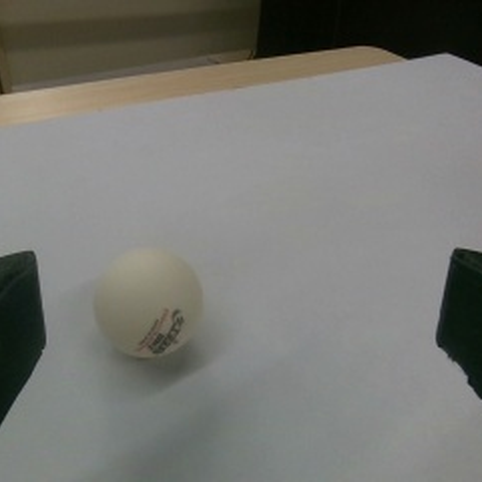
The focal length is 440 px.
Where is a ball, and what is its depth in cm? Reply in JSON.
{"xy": [149, 302], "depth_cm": 14.5}
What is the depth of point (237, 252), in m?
0.215
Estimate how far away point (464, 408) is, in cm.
16.1
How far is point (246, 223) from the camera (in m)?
0.232
